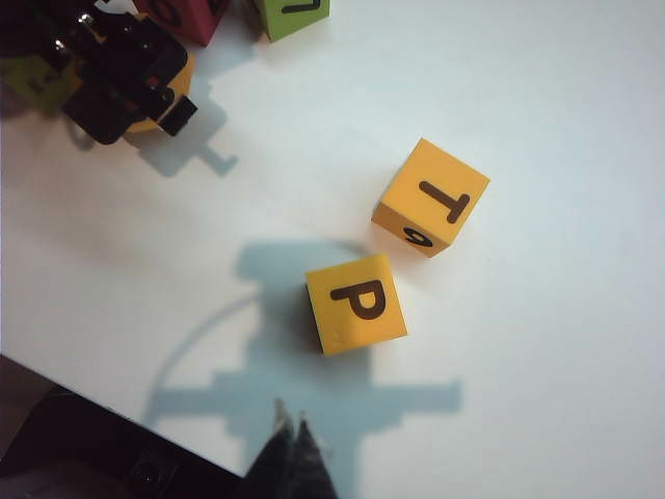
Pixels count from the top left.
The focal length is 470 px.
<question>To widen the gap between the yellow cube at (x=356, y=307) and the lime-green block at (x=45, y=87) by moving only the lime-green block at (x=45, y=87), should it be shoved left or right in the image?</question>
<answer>left</answer>
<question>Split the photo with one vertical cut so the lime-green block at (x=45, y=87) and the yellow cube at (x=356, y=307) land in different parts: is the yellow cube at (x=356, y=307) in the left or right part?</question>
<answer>right</answer>
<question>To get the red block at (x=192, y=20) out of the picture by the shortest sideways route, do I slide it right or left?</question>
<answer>left</answer>
